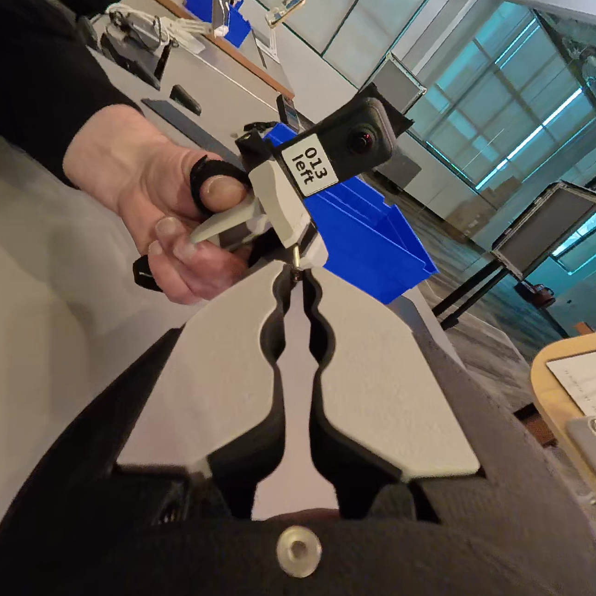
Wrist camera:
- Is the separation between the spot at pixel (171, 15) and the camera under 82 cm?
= No
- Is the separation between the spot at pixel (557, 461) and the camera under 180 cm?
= No
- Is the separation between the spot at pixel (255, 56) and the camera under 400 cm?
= Yes
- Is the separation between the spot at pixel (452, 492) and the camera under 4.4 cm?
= No
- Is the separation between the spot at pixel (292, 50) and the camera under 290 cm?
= No
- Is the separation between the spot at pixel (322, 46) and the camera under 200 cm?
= No
